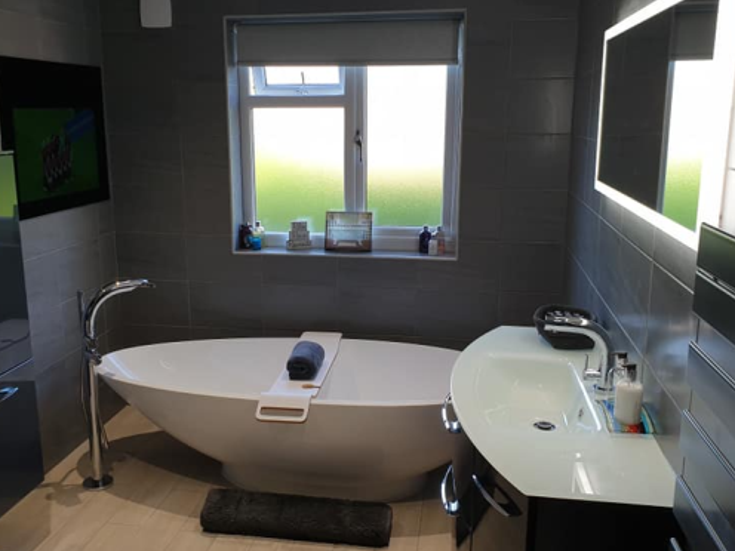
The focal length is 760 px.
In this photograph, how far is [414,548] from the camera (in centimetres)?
305

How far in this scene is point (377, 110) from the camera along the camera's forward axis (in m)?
4.15

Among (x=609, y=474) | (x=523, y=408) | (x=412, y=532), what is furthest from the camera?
(x=412, y=532)

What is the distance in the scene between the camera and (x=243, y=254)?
4.18m

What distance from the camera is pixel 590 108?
3.29 metres

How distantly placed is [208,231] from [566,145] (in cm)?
195

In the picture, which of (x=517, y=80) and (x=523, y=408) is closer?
(x=523, y=408)

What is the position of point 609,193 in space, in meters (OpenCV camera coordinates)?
(0.85, -0.29, 2.71)

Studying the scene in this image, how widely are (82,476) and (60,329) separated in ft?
2.39

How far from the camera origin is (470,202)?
395 cm

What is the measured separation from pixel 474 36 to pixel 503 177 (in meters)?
0.71

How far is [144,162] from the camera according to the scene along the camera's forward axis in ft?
13.6

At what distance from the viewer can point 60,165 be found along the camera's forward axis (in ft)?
11.9

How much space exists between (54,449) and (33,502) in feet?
1.28

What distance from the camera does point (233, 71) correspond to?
408 cm

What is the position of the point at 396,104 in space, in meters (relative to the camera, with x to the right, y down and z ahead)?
(0.16, -0.93, 4.13)

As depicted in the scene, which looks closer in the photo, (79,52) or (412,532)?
(412,532)

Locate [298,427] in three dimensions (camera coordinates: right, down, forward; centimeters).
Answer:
(-29, 64, 316)

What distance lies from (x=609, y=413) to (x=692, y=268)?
57cm

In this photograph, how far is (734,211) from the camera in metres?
1.27

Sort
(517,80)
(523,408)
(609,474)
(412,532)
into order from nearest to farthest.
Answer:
(609,474) < (523,408) < (412,532) < (517,80)

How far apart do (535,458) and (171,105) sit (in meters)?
2.94

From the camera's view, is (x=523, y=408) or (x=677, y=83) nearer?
(x=677, y=83)
